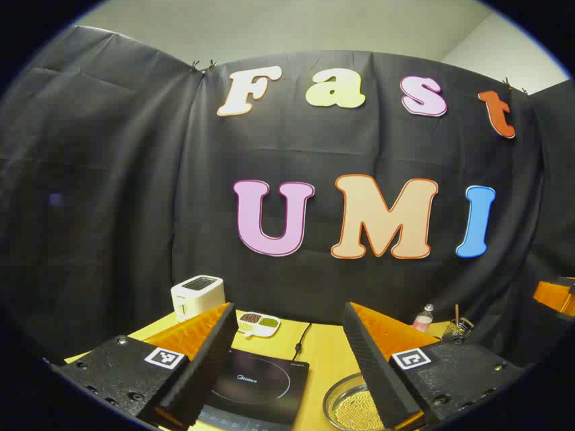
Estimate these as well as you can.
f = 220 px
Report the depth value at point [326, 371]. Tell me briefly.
45.5cm from the camera.
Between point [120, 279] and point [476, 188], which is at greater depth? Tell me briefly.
Probably point [120, 279].
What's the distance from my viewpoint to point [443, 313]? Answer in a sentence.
I'd say 60.6cm.
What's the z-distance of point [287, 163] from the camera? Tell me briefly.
Roughly 75.5cm.
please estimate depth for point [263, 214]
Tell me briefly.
Around 78.6cm.
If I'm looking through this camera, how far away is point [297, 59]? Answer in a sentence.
It's about 73.4cm away.
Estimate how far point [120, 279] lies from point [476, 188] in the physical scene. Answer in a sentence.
The distance is about 139.1cm.
